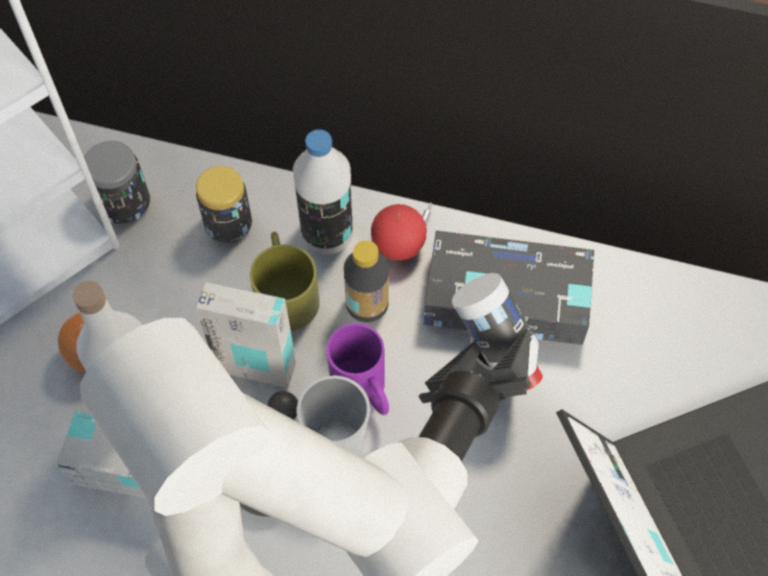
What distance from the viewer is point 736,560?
1318mm

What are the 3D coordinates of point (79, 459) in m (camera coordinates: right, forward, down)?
(-0.346, 1.314, 0.195)

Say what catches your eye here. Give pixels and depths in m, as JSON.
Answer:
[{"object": "jar", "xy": [224, 204], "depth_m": 1.450}]

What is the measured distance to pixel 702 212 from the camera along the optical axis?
1.906 m

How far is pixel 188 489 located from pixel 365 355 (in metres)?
0.662

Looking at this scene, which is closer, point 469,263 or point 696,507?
point 696,507

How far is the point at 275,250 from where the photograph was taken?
144.2cm

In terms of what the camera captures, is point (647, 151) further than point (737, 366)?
Yes

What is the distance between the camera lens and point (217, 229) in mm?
1499

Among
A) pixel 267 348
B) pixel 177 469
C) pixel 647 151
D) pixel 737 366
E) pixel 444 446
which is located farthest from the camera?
pixel 647 151

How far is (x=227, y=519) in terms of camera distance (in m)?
0.933

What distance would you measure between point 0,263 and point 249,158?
2.380 ft

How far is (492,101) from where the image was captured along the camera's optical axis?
5.918ft

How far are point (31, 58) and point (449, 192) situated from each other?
0.782 meters

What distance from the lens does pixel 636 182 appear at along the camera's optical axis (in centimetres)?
188.5

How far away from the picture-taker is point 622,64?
165.0 centimetres

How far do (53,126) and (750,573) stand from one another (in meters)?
1.084

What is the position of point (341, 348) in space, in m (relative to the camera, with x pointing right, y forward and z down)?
(-0.052, 1.405, 0.073)
